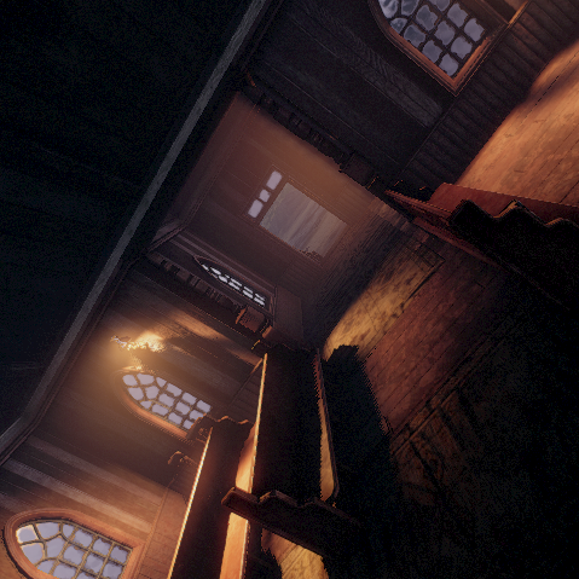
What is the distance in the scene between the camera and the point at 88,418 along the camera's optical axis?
7.94 m

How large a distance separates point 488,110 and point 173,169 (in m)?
5.11

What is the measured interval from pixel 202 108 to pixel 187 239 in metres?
4.38

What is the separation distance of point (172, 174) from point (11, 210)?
2312 mm

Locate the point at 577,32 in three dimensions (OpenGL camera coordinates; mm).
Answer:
(4220, 3775, -5526)

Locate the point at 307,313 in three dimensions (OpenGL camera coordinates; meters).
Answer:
(0.47, -0.60, -9.77)

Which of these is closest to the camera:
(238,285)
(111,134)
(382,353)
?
(382,353)

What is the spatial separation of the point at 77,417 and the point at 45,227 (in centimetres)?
405

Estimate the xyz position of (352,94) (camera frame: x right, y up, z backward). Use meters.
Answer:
(0.99, 3.04, -5.97)

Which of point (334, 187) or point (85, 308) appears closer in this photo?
point (85, 308)

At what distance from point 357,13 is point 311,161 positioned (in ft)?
14.9

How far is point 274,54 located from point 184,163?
85.7 inches

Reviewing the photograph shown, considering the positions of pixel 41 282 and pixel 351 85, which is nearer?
pixel 351 85

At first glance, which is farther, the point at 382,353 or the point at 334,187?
the point at 334,187

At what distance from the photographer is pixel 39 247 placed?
20.2 ft

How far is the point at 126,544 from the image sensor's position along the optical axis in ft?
23.1

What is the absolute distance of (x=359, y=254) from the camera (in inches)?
339

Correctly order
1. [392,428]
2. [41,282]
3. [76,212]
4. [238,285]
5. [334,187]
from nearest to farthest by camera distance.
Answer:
[392,428]
[76,212]
[41,282]
[238,285]
[334,187]

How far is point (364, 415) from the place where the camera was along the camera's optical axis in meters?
4.85

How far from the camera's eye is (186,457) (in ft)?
25.3

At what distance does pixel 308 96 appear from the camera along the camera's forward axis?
5974 mm

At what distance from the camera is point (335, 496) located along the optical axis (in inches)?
141

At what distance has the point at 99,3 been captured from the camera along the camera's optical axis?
470cm
